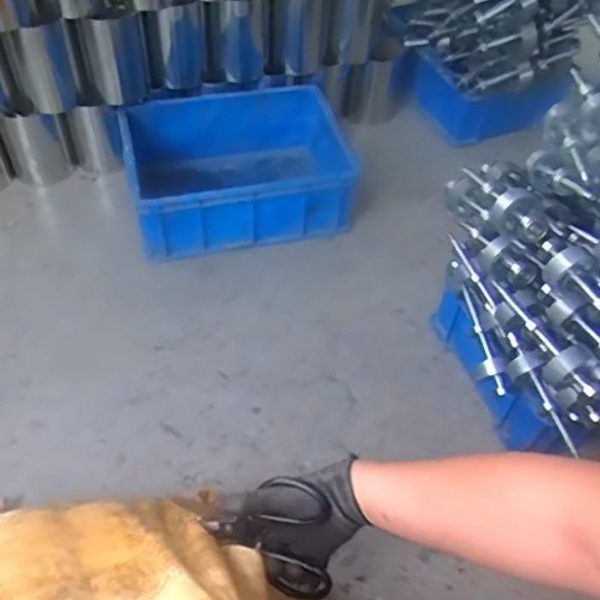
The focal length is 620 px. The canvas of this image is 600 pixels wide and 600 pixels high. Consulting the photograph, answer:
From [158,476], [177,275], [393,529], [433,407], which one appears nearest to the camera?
[393,529]

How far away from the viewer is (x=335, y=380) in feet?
3.30

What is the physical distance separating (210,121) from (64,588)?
94.7cm

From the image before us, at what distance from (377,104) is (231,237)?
22.61 inches

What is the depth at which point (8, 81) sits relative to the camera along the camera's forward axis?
112.7cm

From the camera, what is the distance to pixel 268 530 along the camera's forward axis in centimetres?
68.3

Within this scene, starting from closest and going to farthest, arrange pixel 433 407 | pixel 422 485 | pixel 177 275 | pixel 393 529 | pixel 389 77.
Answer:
1. pixel 422 485
2. pixel 393 529
3. pixel 433 407
4. pixel 177 275
5. pixel 389 77

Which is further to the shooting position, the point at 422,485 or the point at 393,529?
the point at 393,529

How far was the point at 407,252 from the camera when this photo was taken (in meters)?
1.23

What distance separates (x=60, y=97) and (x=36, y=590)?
89.3 cm

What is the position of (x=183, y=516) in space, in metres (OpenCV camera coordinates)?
(-0.132, 0.247, 0.711)

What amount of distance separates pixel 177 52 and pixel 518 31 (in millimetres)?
651

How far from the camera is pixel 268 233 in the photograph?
3.802 ft

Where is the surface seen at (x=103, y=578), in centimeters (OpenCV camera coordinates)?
(-19.4, 27.5, 61.7)

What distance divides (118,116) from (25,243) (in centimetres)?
35.3

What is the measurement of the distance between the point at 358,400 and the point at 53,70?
0.80 metres

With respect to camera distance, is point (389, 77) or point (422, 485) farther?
point (389, 77)

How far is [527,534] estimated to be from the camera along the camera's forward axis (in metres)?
0.46

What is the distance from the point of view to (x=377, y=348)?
1052mm

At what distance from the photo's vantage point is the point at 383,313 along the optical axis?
111.7cm

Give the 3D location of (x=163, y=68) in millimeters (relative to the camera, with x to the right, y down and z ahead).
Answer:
(-268, -453, 1220)

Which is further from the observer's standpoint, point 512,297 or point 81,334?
point 81,334

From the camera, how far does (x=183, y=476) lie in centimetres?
88.2
